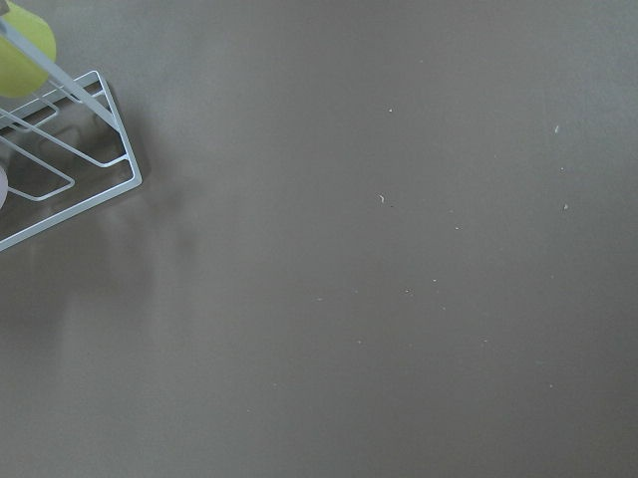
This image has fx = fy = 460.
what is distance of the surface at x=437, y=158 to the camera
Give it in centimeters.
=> 41.7 cm
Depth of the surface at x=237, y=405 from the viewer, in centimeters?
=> 39.0 cm
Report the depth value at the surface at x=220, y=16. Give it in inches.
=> 18.8 in
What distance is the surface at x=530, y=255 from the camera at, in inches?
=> 15.3 in
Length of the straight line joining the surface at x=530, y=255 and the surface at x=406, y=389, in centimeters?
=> 15.3 cm
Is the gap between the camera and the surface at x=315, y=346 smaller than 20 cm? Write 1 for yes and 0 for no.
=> 0
